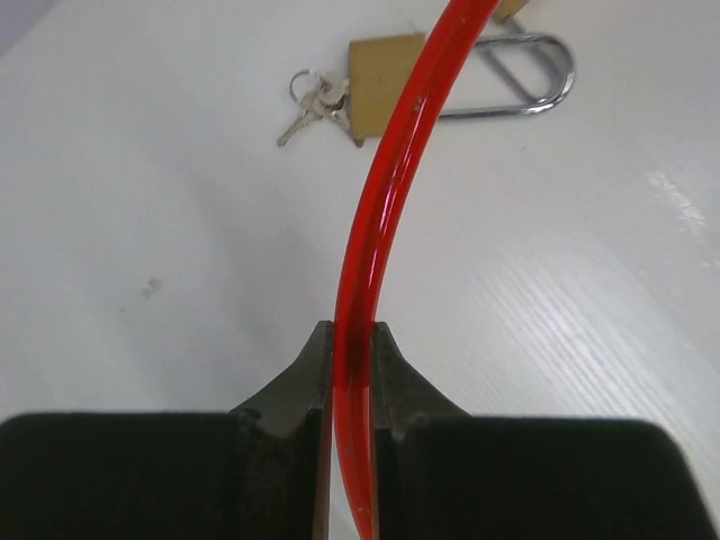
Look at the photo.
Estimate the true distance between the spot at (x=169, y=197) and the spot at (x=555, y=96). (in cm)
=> I'd say 24.5 cm.
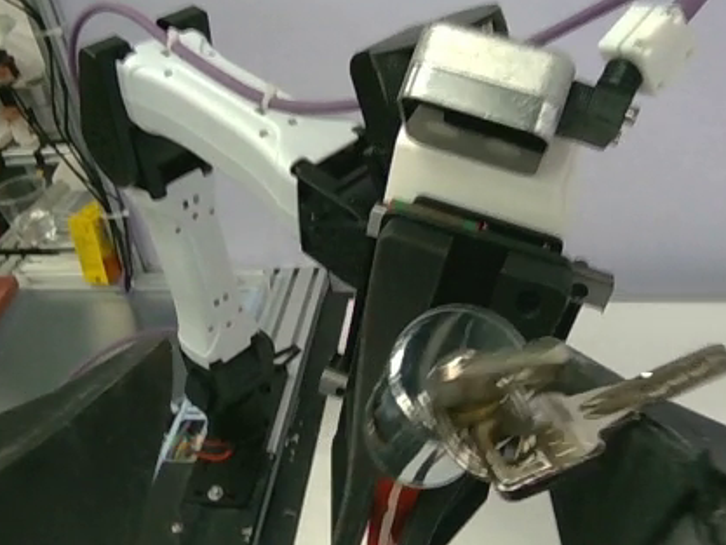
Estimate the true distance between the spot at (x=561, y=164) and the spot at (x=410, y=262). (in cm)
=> I'd say 5.4 cm.
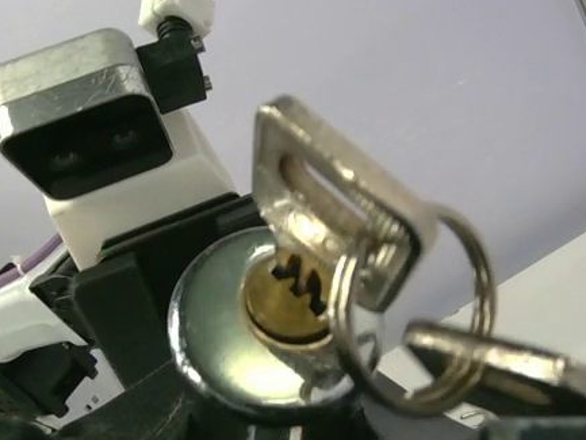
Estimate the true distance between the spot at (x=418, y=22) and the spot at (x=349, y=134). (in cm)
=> I'd say 17.2 cm.
